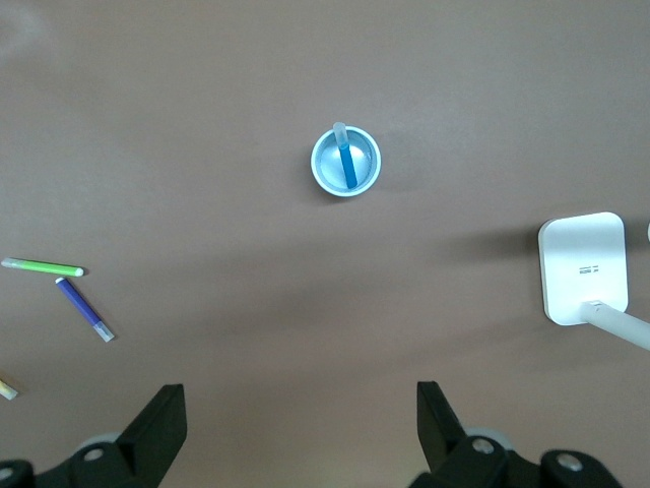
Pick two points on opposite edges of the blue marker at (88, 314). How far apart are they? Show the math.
True size ≈ 13.2 cm
Endpoints: (58, 278), (110, 339)
Size in the image = √((110 − 58)² + (339 − 278)²) = 80 px
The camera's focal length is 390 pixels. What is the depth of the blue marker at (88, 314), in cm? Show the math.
Depth = focal length × true size ÷ size in the image = 390 × 13.2 ÷ 80 = 64.3 cm
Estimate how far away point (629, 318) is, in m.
0.511
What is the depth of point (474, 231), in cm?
60.9
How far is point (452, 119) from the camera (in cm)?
58.6
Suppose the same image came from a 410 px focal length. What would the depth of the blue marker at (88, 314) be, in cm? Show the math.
Depth = focal length × true size ÷ size in the image = 410 × 13.2 ÷ 80 = 67.7 cm
